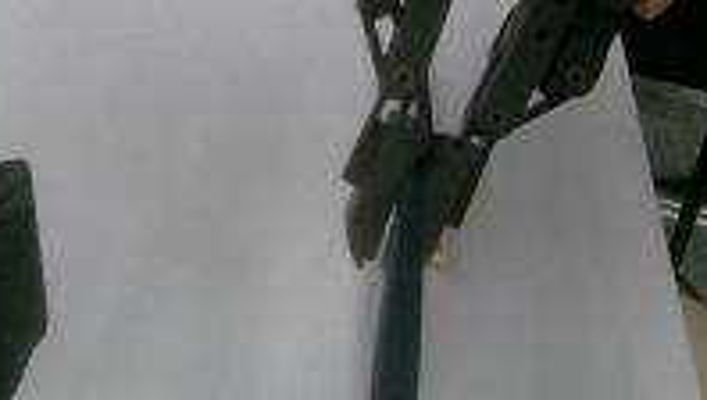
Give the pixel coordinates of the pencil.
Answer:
(394, 341)

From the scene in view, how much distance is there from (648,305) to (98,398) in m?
0.21

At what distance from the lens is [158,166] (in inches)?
11.81

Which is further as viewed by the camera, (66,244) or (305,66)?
(305,66)

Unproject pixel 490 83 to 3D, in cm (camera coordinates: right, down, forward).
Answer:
(3.4, -2.9, 19.3)

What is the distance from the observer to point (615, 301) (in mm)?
312

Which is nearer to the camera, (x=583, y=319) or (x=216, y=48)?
(x=583, y=319)

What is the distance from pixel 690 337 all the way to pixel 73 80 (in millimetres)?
336

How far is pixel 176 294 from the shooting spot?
10.32 inches

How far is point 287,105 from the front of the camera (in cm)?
34.3

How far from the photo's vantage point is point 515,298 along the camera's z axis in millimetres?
300

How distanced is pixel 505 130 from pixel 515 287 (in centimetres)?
12.3

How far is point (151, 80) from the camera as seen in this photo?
0.33 metres

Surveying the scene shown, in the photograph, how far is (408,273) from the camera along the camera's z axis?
0.18m

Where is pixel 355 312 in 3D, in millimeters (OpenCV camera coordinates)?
(0, 39, 276)

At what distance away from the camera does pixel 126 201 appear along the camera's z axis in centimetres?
28.4

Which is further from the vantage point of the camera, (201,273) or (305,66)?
(305,66)

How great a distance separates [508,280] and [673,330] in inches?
2.61
